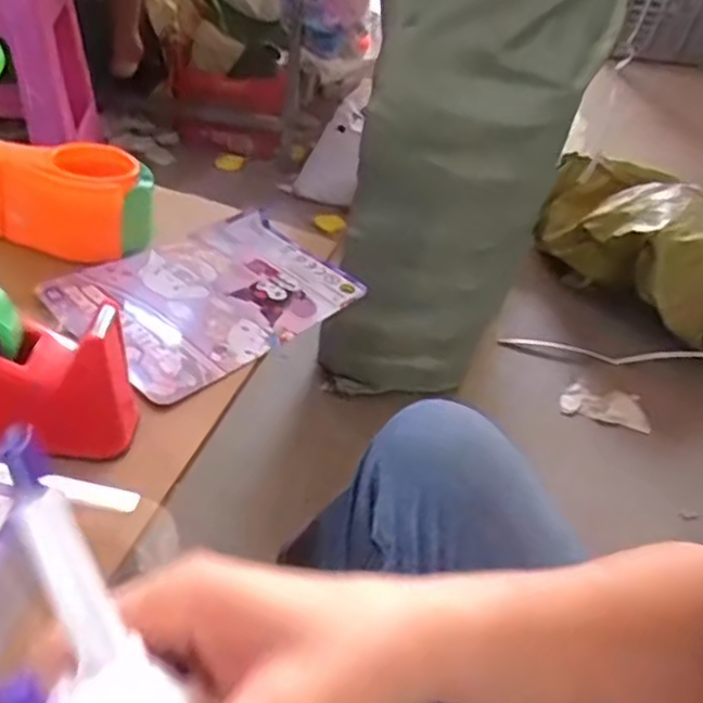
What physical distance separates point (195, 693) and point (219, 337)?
424mm

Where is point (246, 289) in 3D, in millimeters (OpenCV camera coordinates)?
(-95, -56, 642)

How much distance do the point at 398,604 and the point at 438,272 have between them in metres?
0.807

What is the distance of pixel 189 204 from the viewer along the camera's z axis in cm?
73.1

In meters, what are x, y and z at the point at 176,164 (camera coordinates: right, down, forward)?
(-0.439, -0.464, 1.786)

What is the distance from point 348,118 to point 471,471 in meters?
1.301

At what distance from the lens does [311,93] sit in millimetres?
1970

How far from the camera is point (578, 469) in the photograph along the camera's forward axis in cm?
128.3

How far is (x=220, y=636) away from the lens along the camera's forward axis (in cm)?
19.2

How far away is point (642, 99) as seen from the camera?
2143 mm

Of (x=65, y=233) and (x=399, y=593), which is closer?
(x=399, y=593)

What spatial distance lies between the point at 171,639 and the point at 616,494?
3.966ft

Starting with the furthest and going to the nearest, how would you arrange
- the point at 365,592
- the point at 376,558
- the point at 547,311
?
1. the point at 547,311
2. the point at 376,558
3. the point at 365,592

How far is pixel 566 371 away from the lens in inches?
52.10

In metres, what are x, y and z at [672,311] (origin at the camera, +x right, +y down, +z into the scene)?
(0.580, -0.069, 1.335)

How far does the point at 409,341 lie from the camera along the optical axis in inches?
43.20

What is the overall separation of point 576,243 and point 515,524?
106.8cm

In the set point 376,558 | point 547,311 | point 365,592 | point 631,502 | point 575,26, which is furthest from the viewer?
point 547,311

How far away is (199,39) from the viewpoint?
1.790 metres

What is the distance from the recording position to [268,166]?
5.912 feet

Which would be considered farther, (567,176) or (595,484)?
(567,176)

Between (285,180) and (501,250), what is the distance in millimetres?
986

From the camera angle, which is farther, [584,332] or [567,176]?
[567,176]
